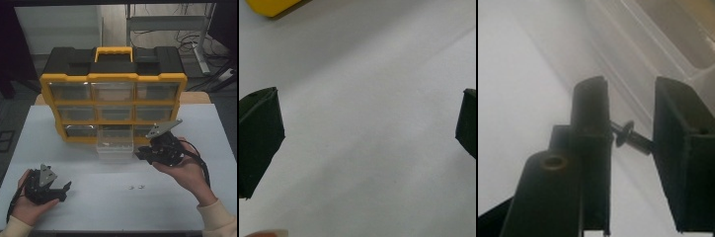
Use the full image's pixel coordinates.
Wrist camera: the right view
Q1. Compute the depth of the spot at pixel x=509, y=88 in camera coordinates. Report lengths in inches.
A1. 11.0 inches

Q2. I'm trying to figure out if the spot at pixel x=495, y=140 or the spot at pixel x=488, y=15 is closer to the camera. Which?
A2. the spot at pixel x=495, y=140

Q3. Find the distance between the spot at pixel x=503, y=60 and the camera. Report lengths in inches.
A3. 11.4 inches

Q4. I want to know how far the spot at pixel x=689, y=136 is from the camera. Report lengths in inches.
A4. 3.0 inches

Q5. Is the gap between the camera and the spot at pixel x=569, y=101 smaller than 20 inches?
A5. yes

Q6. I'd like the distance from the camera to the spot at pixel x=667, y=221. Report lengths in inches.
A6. 9.3 inches

